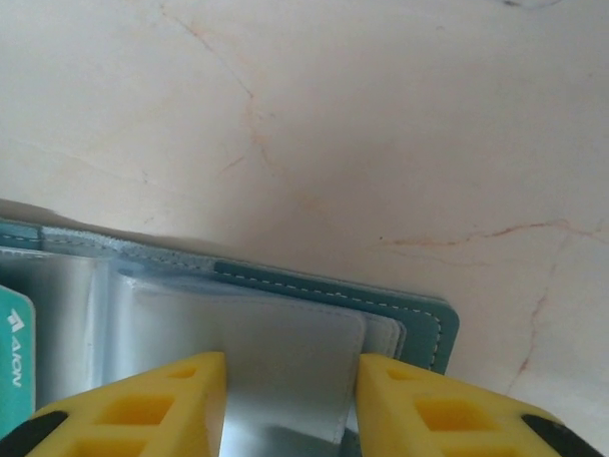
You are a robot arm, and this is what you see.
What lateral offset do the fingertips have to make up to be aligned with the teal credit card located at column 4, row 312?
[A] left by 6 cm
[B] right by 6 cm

A

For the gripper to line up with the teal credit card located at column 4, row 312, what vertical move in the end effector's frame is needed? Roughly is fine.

Up by 2 cm.

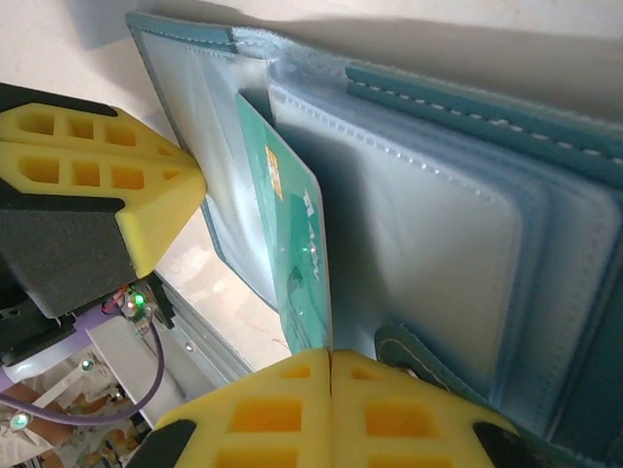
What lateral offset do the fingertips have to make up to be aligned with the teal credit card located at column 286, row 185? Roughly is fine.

Left by 1 cm.

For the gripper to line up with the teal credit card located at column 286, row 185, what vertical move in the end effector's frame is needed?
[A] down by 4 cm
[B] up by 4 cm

B

